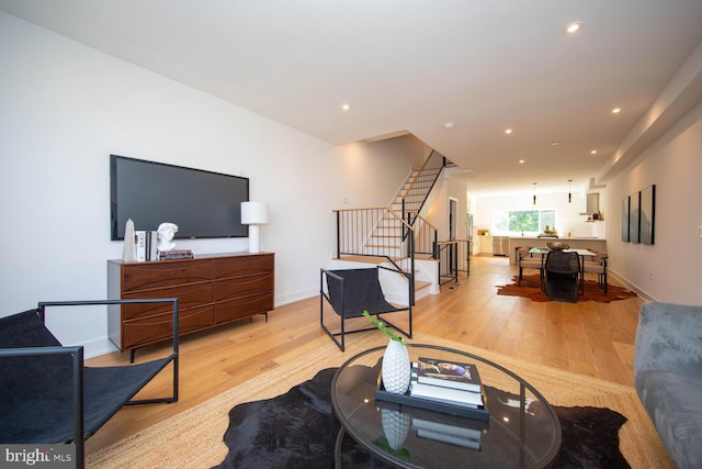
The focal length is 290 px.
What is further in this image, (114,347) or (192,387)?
(114,347)

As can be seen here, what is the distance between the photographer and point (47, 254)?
7.71 feet

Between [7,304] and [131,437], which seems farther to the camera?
[7,304]

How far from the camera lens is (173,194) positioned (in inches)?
119

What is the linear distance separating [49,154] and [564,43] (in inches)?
169

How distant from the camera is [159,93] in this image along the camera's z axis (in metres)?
2.97

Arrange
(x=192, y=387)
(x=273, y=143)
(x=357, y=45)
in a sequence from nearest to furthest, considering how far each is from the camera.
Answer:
(x=192, y=387), (x=357, y=45), (x=273, y=143)

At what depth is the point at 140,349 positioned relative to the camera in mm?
2672

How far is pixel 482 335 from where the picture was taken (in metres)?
3.07

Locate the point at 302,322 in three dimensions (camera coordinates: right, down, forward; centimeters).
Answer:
(-59, 105, 346)

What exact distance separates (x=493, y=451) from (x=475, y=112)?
12.3ft

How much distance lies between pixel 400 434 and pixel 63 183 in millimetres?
3132

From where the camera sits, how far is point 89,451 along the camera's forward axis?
147cm

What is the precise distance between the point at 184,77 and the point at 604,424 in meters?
4.41

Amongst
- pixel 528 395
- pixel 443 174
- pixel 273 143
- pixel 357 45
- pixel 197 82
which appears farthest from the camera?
pixel 443 174

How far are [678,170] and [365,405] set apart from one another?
15.4 ft

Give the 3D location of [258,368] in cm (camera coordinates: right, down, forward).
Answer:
(-75, 108, 233)

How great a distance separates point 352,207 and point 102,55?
408 centimetres

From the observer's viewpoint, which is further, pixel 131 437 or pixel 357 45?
pixel 357 45

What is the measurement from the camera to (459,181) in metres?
8.53

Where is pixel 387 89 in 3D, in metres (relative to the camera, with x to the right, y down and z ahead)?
(0.40, -1.60, 3.18)

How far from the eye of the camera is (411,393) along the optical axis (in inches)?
50.9

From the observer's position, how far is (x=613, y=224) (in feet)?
23.4
